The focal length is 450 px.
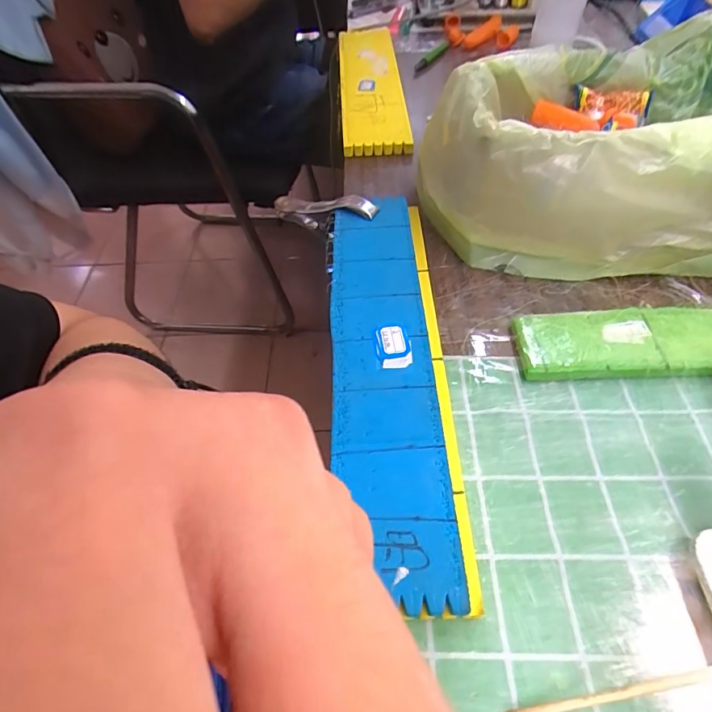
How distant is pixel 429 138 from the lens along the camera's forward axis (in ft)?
1.44

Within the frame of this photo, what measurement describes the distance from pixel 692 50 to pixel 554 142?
8.00 inches

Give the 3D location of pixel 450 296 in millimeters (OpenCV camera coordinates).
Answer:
(81, -51, 385)

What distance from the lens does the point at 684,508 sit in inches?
10.77

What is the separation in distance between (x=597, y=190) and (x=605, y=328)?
104 mm

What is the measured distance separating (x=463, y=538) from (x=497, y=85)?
15.21 inches

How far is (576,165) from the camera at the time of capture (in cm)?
32.9

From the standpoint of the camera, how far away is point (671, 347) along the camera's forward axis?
1.084 ft

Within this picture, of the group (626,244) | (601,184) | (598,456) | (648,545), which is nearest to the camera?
(648,545)

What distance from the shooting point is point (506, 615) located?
243 mm

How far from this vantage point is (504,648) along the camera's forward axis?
0.768ft

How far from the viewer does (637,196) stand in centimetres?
34.1

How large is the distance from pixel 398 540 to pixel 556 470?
11.9cm

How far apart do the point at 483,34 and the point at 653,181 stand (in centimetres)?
52.6

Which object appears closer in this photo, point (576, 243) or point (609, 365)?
point (609, 365)

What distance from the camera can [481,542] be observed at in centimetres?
26.5

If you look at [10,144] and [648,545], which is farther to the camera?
[10,144]

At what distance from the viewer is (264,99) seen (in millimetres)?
848

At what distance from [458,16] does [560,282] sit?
0.61m

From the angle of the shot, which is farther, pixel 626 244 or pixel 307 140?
pixel 307 140

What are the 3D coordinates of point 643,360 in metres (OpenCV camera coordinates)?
(0.207, 0.003, 0.324)

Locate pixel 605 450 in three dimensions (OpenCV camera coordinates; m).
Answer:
(0.164, 0.062, 0.296)

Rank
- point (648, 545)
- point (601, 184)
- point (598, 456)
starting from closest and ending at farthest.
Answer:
point (648, 545) < point (598, 456) < point (601, 184)
